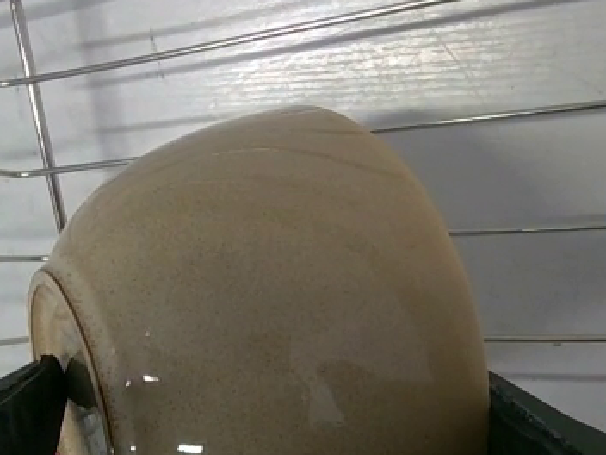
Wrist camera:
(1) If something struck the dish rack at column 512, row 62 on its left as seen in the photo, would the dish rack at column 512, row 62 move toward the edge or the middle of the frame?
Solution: the edge
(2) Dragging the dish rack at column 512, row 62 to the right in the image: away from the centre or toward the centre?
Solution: away from the centre
